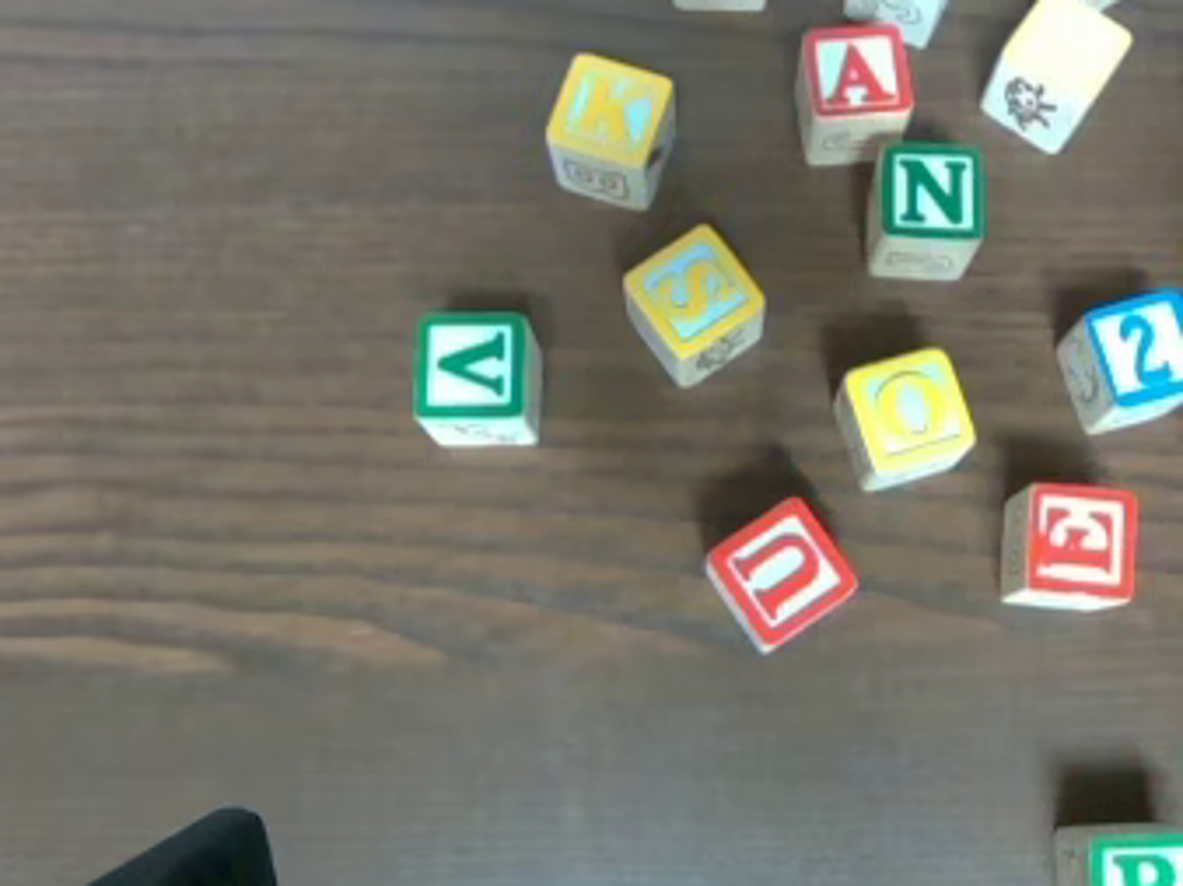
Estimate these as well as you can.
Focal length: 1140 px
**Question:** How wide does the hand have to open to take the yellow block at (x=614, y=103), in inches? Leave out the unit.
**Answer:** 1.2

